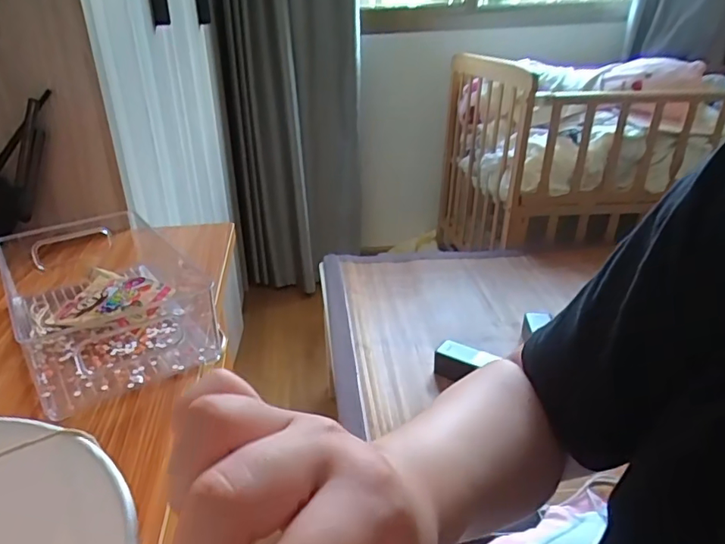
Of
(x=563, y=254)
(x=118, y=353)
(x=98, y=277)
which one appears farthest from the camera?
(x=563, y=254)

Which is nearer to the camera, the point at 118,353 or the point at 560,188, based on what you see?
the point at 118,353

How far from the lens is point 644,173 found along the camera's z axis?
5.211 ft

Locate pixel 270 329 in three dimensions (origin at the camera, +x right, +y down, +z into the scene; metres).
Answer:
(-0.332, 0.206, 1.840)

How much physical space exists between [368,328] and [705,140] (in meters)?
1.223

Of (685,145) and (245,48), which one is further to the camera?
(685,145)

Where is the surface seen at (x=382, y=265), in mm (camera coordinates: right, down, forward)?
(53, -17, 1383)

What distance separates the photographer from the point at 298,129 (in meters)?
1.676

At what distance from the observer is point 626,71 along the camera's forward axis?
5.971 feet

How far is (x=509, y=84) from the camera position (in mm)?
1658

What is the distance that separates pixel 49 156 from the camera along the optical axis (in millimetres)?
676

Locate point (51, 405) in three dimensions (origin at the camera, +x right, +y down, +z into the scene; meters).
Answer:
(-0.247, 0.106, 0.393)

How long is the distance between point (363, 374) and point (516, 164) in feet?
2.889

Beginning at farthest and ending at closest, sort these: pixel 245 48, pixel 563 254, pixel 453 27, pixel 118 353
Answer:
1. pixel 453 27
2. pixel 563 254
3. pixel 245 48
4. pixel 118 353

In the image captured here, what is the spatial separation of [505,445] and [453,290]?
1011mm

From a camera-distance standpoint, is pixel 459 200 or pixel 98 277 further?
pixel 459 200

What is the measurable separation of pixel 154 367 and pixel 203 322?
3.33 inches

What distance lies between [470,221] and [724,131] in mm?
813

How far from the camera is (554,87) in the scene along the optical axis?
6.237 feet

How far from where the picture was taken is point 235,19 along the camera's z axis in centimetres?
130.5

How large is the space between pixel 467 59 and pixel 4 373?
6.553 feet

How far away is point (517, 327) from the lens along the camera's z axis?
1.150 m

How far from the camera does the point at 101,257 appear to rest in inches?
24.16
